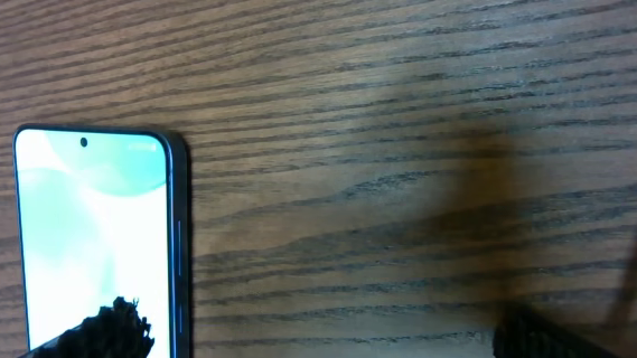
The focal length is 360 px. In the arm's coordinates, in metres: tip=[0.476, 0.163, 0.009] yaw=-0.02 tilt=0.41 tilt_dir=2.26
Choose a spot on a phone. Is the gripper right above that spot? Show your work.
Phone: at (102, 176)
Where the gripper would land: (346, 298)
Error right in the picture ≈ -0.085 m
Error up in the picture ≈ 0.036 m
Picture right, in the arm's axes = (cos(yaw), sin(yaw)) = (cos(-0.02), sin(-0.02)) = (1.000, -0.020)
Picture up, in the arm's axes = (-sin(yaw), cos(yaw)) = (0.020, 1.000)
Move = error right × picture right + error up × picture up = -0.085 × (1.000, -0.020) + 0.036 × (0.020, 1.000) = (-0.084, 0.038) m
Target = tip + move = (0.476, 0.163) + (-0.084, 0.038) = (0.392, 0.201) m
Distance to move = √((-0.084)² + 0.038²) = 0.092 m
Lined up (within 0.02 m)? 0.092 ≥ 0.02, so no
